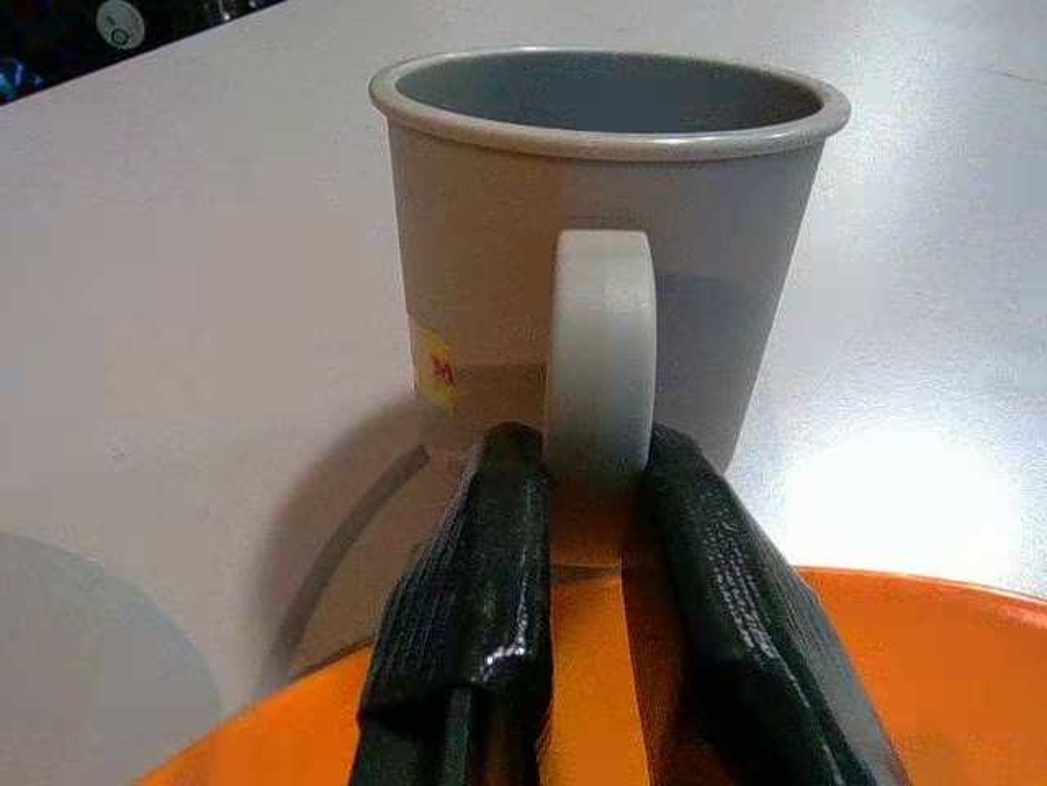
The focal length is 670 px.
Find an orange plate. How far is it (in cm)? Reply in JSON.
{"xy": [951, 655], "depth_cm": 12.1}
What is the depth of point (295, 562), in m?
0.162
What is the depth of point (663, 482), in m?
0.076
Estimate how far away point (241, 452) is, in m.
0.188
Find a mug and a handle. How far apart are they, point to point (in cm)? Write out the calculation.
Mug: pixel (579, 189), depth ≈ 9.4 cm
Handle: pixel (606, 336), depth ≈ 7.8 cm
Offset across the image ≈ 2.2 cm
Depth offset = 9.4 - 7.8 = 1.6 cm
Total distance = sqrt(offset across the image^2 + depth offset^2) = sqrt(2.2^2 + 1.6^2) = 2.7 cm
